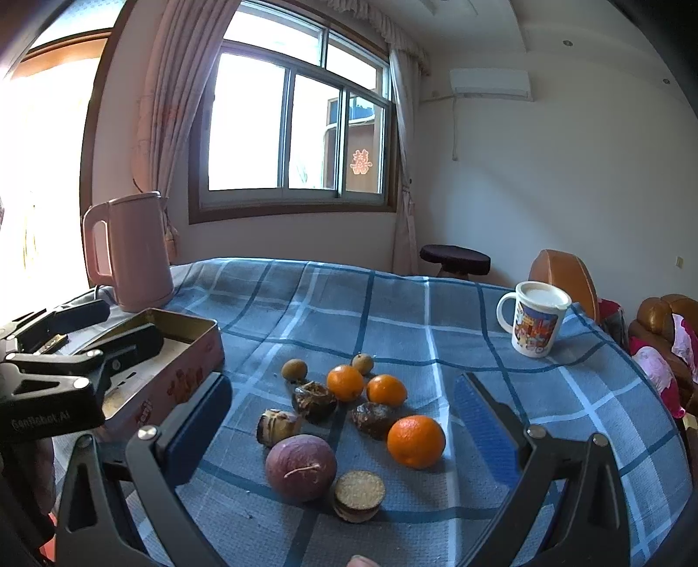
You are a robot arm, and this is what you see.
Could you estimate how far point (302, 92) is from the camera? 139 cm
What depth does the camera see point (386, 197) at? 234 cm
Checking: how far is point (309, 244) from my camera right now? 174 cm
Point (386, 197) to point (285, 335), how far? 226 cm
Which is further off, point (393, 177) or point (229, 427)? point (393, 177)
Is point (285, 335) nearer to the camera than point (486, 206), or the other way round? point (285, 335)
